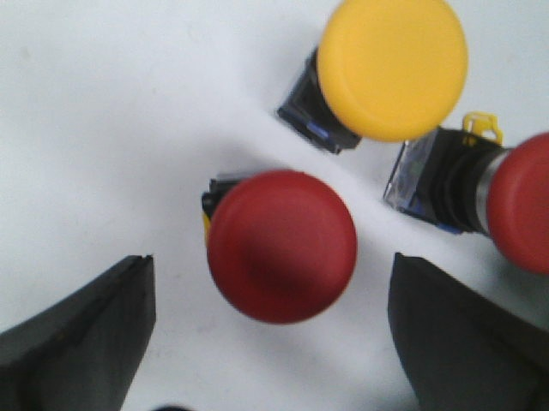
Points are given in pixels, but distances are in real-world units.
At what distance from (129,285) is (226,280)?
22mm

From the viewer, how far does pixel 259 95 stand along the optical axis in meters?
0.176

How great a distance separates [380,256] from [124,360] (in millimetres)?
125

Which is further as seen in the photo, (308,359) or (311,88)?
(308,359)

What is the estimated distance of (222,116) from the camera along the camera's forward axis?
17.4 cm

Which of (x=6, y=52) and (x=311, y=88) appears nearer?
(x=311, y=88)

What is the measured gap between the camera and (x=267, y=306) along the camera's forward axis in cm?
10.6

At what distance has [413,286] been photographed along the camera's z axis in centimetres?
10.5

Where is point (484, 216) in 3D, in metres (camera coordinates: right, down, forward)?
(0.058, 0.008, 0.118)

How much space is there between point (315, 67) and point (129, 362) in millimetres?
98

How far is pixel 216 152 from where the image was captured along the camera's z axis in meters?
0.175

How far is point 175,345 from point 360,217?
9.7 cm

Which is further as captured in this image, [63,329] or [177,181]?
[177,181]

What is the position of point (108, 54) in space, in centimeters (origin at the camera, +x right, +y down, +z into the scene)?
(-6.5, -5.2, 16.6)

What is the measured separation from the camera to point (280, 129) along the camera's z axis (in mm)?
178

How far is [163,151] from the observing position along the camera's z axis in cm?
17.3

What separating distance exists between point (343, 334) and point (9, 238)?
0.145m

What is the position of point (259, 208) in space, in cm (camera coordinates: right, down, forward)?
(-0.4, 0.5, 10.3)

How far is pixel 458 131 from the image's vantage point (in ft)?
0.494

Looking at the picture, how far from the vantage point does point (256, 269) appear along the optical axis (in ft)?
0.342

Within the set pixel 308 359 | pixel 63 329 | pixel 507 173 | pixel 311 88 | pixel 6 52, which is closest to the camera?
pixel 63 329

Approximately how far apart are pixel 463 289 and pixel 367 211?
0.096 meters

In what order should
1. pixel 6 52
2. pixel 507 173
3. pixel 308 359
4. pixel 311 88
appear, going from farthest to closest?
pixel 308 359 > pixel 6 52 > pixel 311 88 > pixel 507 173
